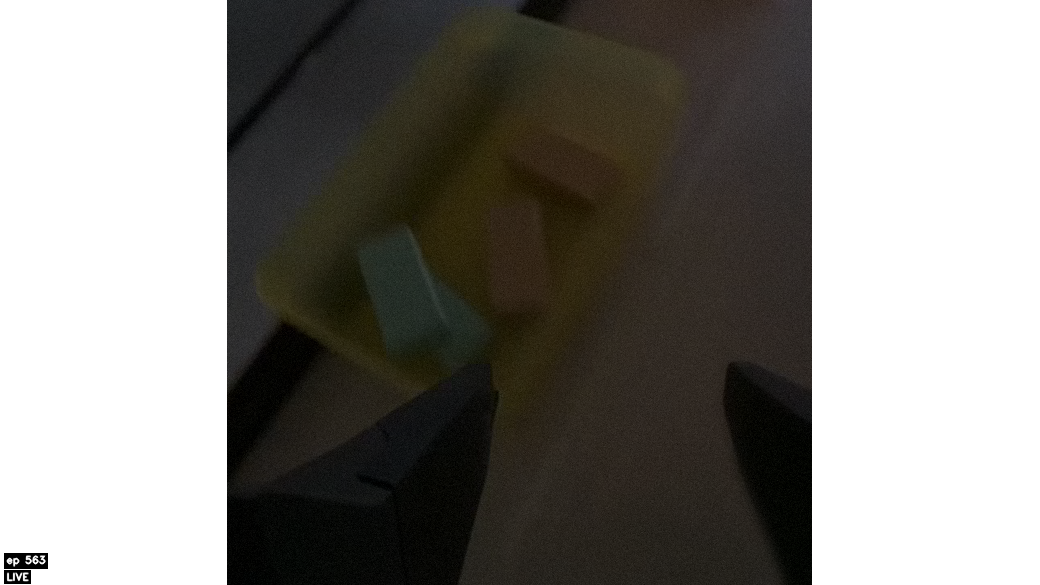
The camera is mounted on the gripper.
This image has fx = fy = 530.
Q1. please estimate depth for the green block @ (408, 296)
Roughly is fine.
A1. 19 centimetres, roughly.

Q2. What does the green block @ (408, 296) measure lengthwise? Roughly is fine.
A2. close to 4 centimetres

